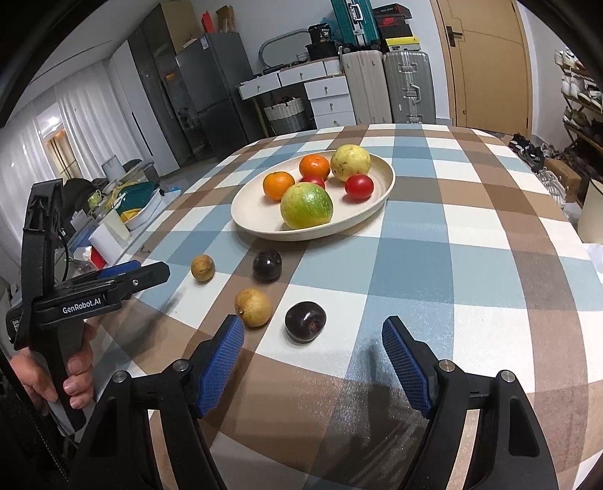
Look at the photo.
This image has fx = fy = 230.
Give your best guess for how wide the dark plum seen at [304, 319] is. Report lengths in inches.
1.1 inches.

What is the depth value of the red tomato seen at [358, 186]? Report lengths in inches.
9.7 inches.

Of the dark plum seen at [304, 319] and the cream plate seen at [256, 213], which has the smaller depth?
The dark plum.

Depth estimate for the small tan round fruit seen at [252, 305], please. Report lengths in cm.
16.2 centimetres.

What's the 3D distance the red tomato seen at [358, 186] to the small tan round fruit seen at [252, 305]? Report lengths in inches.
6.8 inches.

